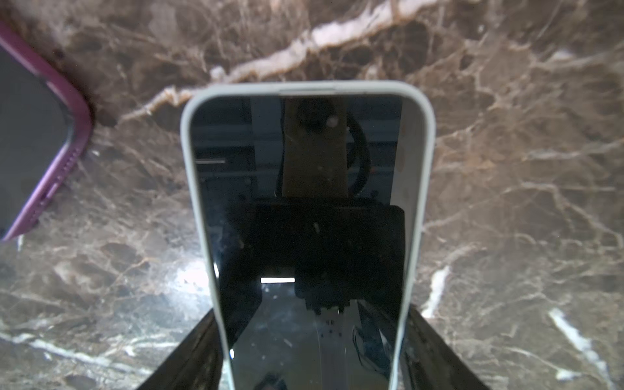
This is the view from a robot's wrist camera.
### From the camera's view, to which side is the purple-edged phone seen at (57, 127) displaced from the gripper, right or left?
left

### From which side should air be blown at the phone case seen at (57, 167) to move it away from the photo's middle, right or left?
right

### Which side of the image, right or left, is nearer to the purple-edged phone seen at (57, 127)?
left

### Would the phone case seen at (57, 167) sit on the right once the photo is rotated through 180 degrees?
yes

